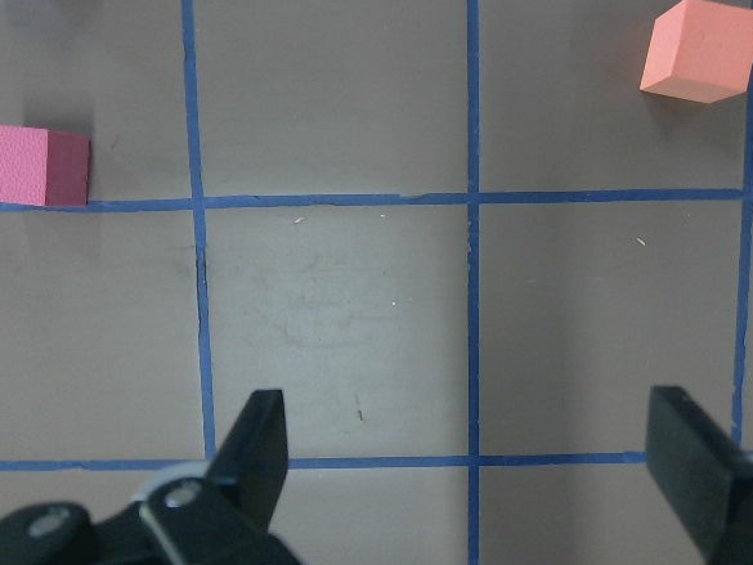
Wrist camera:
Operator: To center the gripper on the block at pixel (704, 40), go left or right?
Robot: right
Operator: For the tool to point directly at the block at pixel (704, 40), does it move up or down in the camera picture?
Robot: up
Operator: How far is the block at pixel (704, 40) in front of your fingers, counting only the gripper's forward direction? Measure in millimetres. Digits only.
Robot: 333
